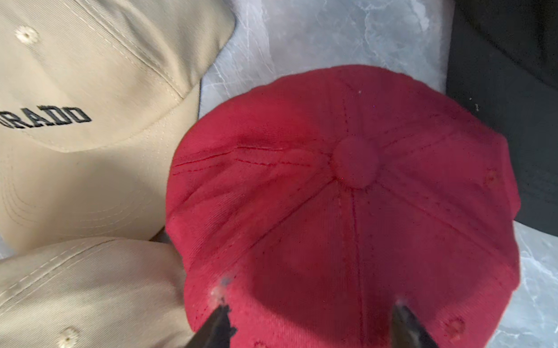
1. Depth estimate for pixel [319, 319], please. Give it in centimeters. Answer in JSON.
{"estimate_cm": 10.3}
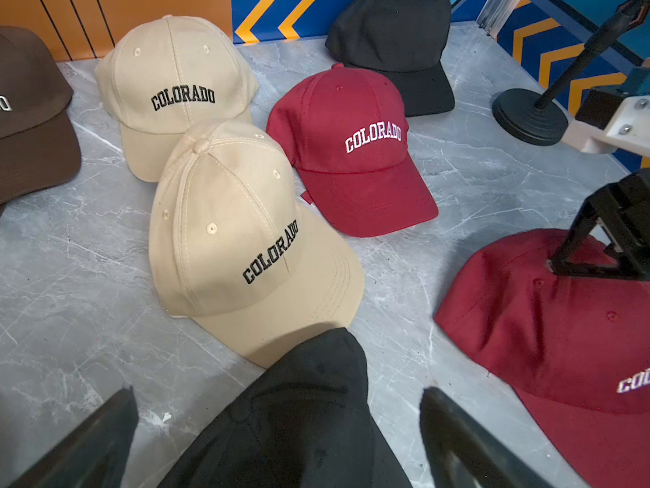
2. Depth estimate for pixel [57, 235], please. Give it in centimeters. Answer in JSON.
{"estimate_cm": 28.6}
